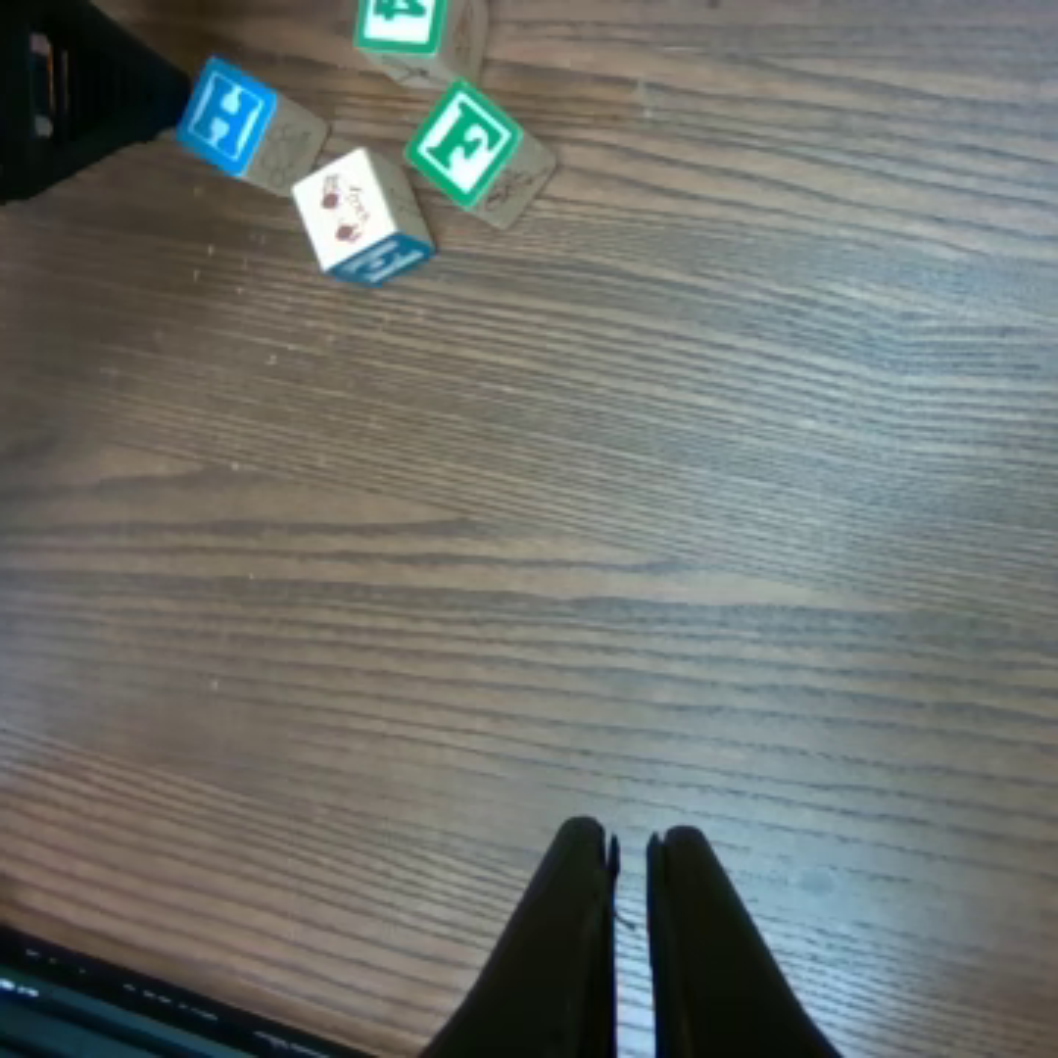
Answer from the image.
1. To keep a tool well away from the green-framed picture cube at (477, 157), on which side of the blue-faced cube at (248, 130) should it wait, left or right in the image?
left
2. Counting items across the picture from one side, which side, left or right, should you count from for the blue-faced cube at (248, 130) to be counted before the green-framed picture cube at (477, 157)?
left
